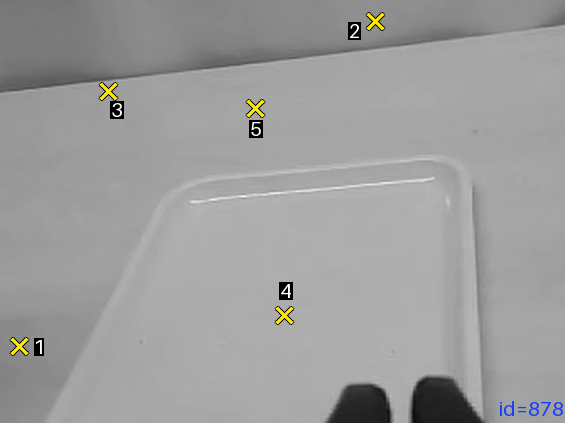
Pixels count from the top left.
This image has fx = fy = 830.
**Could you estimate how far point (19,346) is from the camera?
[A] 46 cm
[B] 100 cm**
[A]

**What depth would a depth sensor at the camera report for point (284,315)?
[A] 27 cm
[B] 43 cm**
[B]

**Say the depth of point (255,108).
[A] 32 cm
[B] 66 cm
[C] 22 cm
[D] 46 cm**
[B]

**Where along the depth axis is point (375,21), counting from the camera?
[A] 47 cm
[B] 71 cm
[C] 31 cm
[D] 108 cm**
[B]

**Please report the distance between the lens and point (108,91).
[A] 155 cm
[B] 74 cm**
[B]

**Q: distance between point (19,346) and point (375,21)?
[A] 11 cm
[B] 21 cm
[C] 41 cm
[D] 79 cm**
[C]

